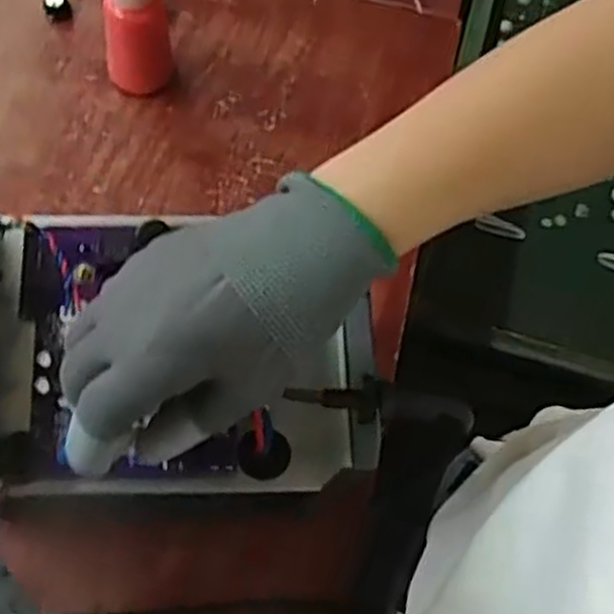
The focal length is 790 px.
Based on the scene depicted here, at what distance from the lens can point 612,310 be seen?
2.450ft

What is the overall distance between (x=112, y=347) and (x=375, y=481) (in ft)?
1.084

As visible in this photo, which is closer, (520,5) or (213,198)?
(213,198)

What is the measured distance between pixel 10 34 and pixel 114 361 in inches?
16.82

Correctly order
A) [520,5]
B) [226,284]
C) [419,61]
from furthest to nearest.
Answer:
[520,5] → [419,61] → [226,284]

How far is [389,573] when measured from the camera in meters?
0.556

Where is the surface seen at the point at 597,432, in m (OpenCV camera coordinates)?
(0.104, 0.046, 0.293)

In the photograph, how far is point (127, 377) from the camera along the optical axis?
284 mm

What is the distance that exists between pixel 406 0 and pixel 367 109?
19.5 centimetres

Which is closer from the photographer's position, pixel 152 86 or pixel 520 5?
pixel 152 86

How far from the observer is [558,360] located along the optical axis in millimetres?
680

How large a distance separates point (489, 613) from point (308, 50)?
18.19 inches

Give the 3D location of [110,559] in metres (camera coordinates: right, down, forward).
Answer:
(-0.129, 0.166, 0.497)

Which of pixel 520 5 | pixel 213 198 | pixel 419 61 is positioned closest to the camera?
pixel 213 198

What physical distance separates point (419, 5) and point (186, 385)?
580mm

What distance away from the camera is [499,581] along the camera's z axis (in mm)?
312

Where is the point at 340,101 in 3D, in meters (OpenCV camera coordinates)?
(0.024, -0.156, 0.630)

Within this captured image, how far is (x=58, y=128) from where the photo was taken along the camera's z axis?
58.8 centimetres

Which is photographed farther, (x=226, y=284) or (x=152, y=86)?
(x=152, y=86)

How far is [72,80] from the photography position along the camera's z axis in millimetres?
606

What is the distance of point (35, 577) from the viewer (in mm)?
471

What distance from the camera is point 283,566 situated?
542 mm

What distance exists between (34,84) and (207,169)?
14.8cm
